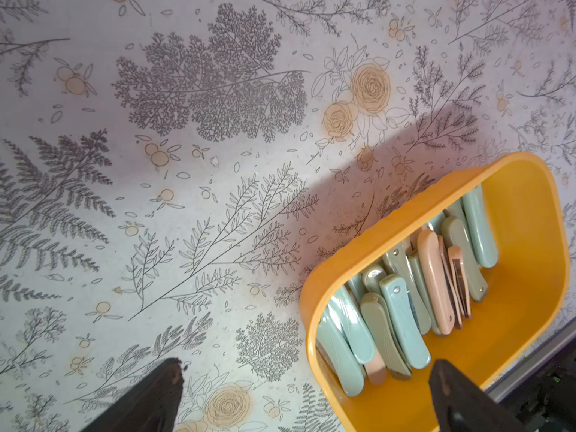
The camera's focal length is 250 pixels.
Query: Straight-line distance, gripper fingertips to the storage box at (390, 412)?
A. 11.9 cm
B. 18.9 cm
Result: B
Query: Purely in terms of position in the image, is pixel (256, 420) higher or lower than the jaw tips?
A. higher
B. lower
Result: B
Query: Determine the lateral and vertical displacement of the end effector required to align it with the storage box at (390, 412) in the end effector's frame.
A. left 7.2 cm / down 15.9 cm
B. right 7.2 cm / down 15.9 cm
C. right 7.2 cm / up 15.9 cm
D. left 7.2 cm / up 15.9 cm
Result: B
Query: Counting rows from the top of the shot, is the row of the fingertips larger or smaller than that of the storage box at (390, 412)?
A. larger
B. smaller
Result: B
